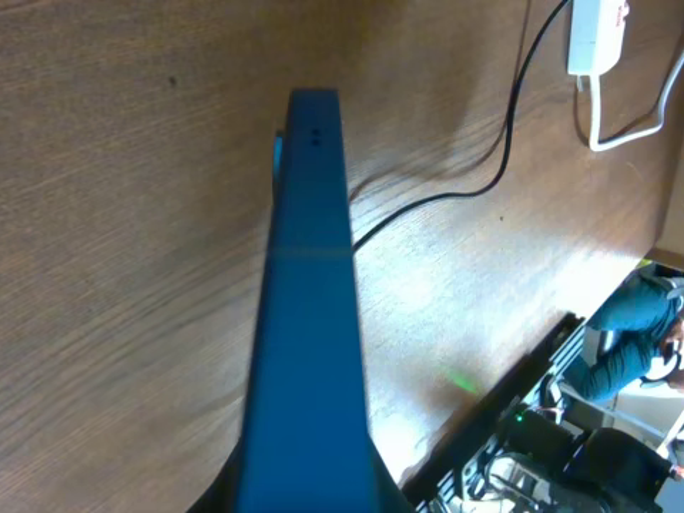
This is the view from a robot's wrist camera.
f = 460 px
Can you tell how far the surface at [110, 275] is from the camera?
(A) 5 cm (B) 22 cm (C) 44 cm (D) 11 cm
(B)
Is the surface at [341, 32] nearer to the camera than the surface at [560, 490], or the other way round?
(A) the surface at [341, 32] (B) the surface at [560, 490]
(A)
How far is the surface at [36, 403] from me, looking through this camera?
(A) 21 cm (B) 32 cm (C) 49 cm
(A)
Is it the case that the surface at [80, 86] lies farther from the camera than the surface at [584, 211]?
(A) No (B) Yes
(A)
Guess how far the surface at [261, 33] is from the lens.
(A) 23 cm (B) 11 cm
(A)
